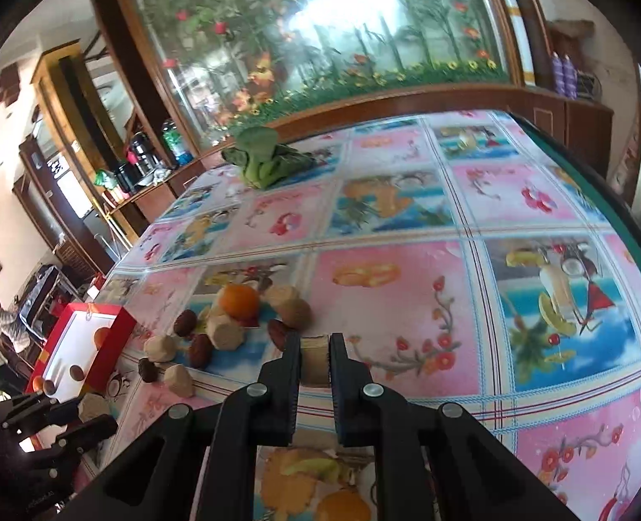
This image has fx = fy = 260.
lens-to-surface at [497, 395] distance: 10.4 cm
depth reading for the smaller chunk seen at [315, 361]: 11.2 cm
the surface at [382, 246] to the surface at [201, 431] depth separation: 16.1 cm
